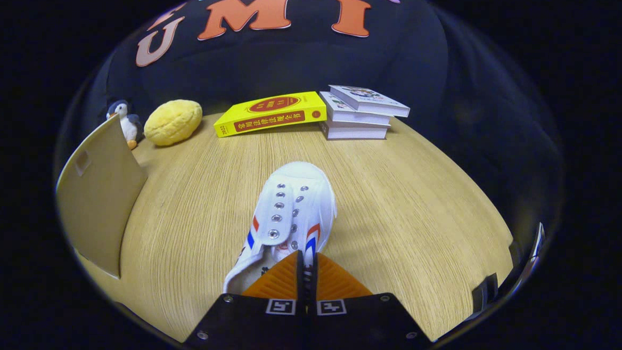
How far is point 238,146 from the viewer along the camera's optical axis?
0.34 m

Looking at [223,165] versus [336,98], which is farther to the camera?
[336,98]

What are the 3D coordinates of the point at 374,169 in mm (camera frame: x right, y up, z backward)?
(112, 13, -294)

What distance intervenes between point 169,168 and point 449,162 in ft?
2.14

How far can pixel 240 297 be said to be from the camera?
0.06 metres

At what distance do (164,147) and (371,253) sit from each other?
21.54 inches

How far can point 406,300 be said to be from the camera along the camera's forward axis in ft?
0.37

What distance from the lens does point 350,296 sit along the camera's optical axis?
2.87 inches

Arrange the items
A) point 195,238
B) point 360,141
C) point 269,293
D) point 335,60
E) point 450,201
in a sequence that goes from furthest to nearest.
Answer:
point 335,60 > point 360,141 > point 450,201 > point 195,238 > point 269,293

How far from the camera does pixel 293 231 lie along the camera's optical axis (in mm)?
147

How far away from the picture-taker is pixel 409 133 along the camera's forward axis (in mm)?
457

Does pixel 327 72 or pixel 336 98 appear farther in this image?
pixel 327 72

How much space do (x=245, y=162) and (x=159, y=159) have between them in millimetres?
258

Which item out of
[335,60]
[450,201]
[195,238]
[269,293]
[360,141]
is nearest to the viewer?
[269,293]

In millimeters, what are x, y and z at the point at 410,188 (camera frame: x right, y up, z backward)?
(166, -23, -256)

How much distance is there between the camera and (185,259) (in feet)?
0.46

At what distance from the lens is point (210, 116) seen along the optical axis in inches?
21.22

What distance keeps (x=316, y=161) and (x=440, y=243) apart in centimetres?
24.9

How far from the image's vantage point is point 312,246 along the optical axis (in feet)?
0.44

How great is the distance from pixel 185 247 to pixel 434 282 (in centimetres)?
30.0

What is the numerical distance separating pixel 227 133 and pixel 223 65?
1.269ft

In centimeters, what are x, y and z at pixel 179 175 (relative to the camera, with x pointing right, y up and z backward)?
(-24.7, 0.4, -26.0)

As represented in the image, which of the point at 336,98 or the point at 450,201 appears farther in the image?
the point at 336,98
